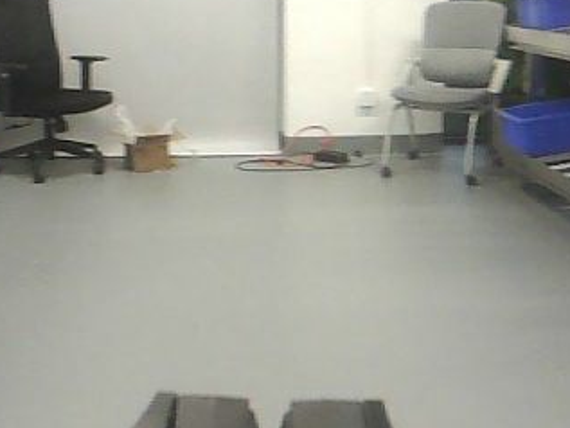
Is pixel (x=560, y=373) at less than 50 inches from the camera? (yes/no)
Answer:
no
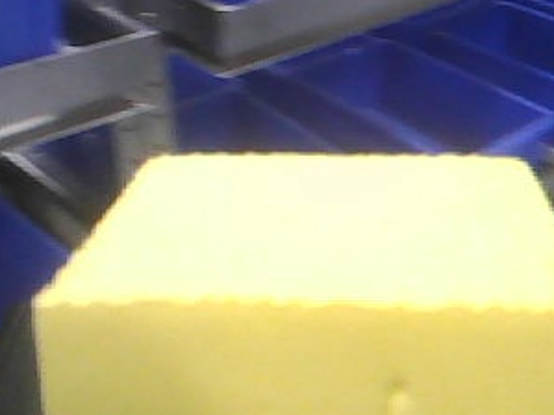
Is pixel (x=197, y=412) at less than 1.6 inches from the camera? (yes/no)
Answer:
no
